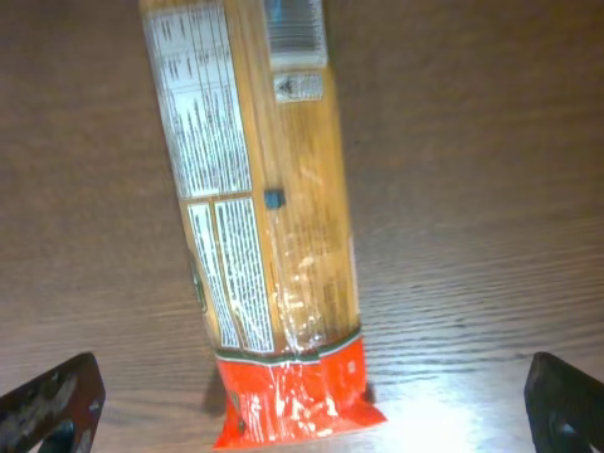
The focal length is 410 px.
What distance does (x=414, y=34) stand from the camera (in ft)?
0.688

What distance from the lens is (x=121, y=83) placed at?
0.214 meters

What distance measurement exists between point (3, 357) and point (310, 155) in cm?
21.3

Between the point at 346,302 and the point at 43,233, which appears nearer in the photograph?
the point at 346,302

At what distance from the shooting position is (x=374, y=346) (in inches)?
9.45

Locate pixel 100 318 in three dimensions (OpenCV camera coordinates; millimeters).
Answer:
(-115, 53, 236)

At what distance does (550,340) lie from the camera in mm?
240

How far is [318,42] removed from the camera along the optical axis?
0.185 metres

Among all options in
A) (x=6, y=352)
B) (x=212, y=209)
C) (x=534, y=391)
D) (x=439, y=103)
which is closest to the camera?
(x=534, y=391)

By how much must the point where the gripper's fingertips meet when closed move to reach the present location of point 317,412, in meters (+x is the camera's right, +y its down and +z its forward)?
(0.004, 0.060, 0.113)

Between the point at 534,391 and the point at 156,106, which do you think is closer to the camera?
the point at 534,391

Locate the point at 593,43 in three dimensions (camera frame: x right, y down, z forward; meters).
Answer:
(0.156, -0.098, 0.210)

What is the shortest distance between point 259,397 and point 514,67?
21.7 cm

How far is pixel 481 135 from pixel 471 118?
1.1 cm

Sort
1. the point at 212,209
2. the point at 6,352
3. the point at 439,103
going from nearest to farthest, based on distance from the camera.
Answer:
the point at 212,209
the point at 439,103
the point at 6,352

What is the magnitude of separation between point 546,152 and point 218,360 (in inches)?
8.29

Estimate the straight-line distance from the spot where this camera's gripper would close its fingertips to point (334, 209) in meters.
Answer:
0.111

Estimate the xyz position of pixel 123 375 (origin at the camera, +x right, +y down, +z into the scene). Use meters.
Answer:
(-0.104, 0.087, 0.243)

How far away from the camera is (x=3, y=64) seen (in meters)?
0.212

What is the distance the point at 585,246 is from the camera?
0.752 feet

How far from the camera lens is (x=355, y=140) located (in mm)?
217

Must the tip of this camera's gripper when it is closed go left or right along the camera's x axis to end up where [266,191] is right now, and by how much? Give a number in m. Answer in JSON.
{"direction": "left", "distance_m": 0.020}

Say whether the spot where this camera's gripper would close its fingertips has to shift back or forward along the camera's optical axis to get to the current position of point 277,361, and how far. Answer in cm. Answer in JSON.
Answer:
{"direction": "forward", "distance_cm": 10.5}

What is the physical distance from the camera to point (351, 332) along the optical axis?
0.681ft

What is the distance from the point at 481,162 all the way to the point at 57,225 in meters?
0.235

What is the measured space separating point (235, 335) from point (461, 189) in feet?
0.471
